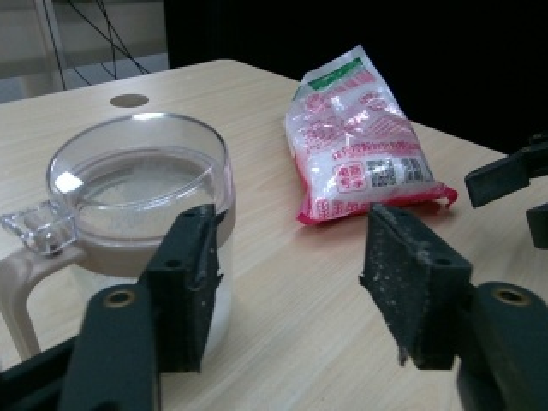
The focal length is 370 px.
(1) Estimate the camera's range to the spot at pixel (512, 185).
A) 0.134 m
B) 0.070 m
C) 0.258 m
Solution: C)
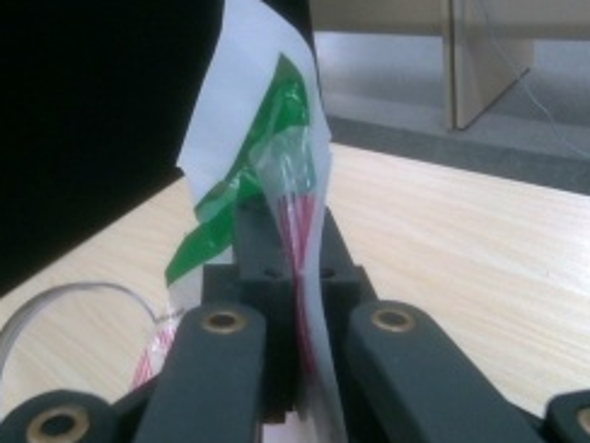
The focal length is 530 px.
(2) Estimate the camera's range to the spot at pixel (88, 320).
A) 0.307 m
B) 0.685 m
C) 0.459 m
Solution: C)
